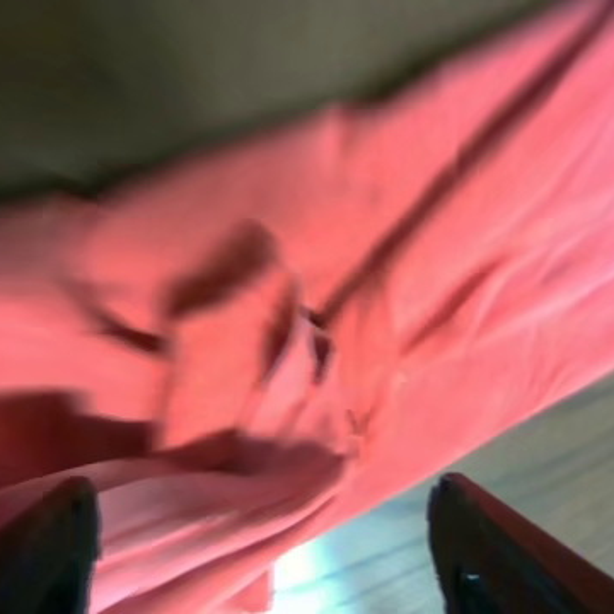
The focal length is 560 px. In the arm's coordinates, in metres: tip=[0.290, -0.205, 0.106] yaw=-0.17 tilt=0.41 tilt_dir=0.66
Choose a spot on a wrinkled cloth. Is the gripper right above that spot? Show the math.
Wrinkled cloth: at (190, 341)
Spot straight below the gripper: (174, 354)
Error right in the image ≈ 0.005 m
Error up in the image ≈ 0.004 m
Image right, in the arm's axes = (cos(yaw), sin(yaw)) = (cos(-0.17), sin(-0.17)) = (0.986, -0.169)
Image up, in the arm's axes = (-sin(yaw), cos(yaw)) = (0.169, 0.986)
Move = error right × image right + error up × image up = 0.005 × (0.986, -0.169) + 0.004 × (0.169, 0.986) = (0.006, 0.003) m
Goal = tip + move = (0.290, -0.205) + (0.006, 0.003) = (0.296, -0.202) m
Length of the move = √(0.006² + 0.003²) = 0.007 m
Lined up (within 0.02 m)? 0.007 < 0.02, so yes
